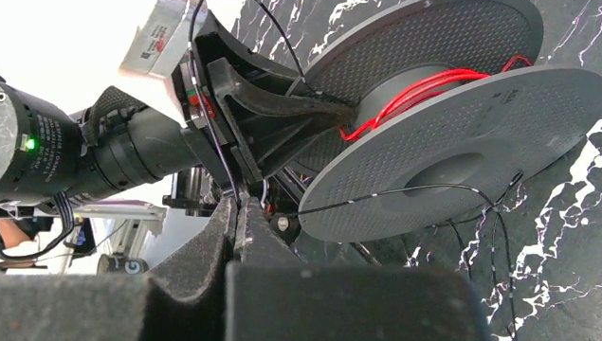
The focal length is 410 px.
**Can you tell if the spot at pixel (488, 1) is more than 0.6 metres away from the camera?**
no

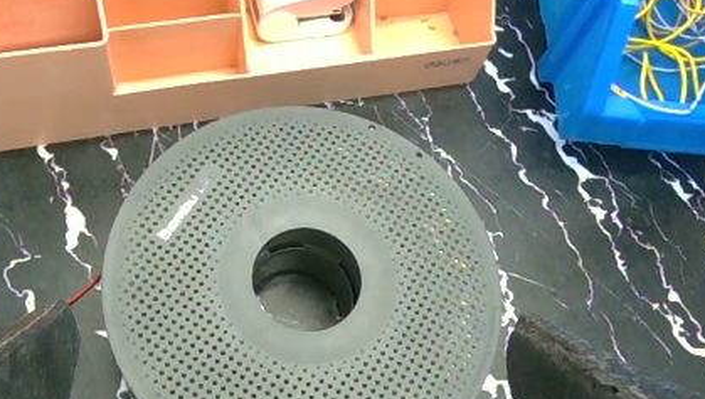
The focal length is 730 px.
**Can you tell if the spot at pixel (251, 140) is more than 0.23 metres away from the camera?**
yes

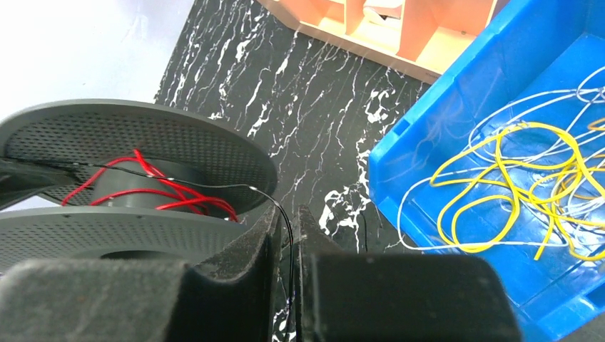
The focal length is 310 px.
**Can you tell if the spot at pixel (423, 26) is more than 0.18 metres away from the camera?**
yes

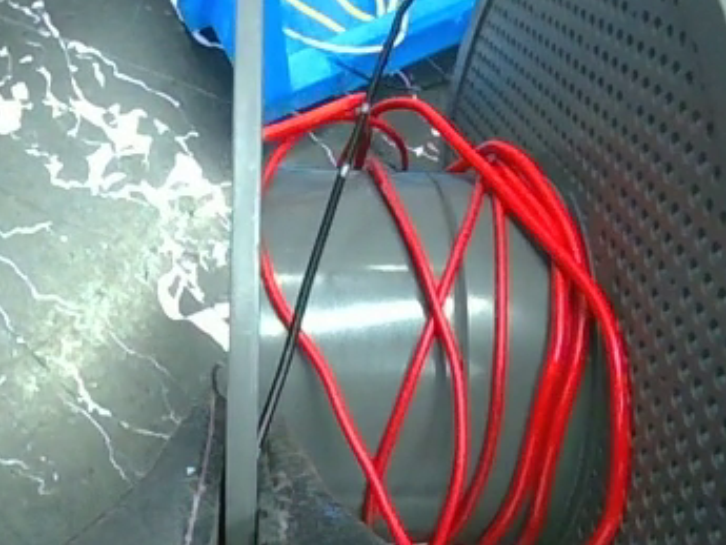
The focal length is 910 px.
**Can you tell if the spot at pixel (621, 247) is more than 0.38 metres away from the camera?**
no

